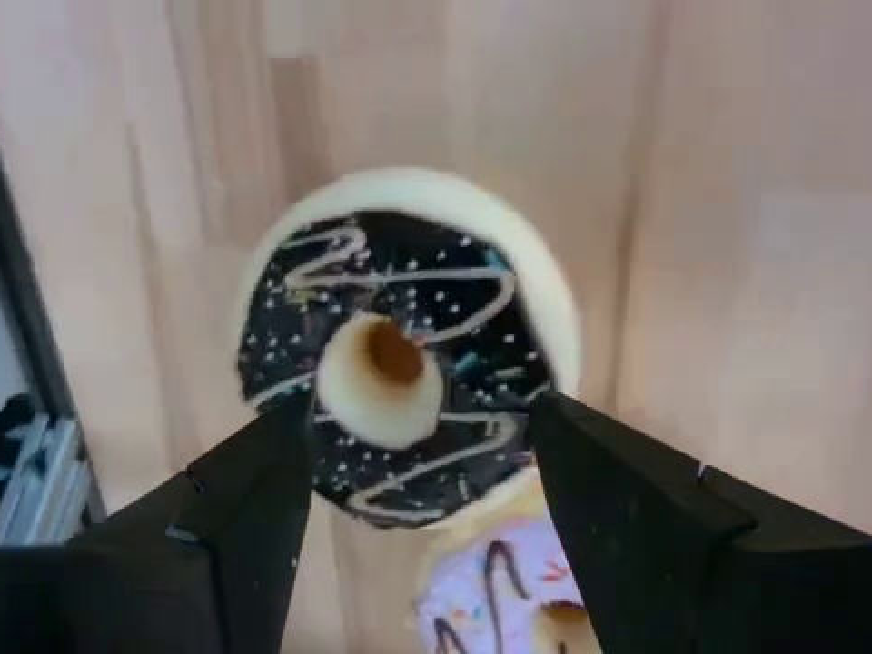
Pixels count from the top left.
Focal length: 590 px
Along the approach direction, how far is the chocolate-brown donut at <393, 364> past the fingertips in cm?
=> 1.4 cm
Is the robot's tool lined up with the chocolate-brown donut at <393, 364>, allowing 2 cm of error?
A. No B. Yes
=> B. Yes
